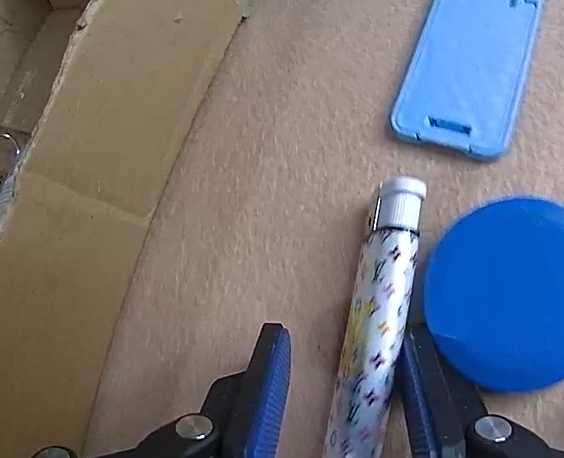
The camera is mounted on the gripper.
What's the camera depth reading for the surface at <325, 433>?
12.6 cm
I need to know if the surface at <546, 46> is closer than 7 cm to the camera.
no
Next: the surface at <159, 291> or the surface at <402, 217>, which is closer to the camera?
the surface at <402, 217>
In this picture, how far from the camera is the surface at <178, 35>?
14.8 cm
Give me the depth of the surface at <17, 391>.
12.4 cm
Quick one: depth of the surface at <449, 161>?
13.1 cm
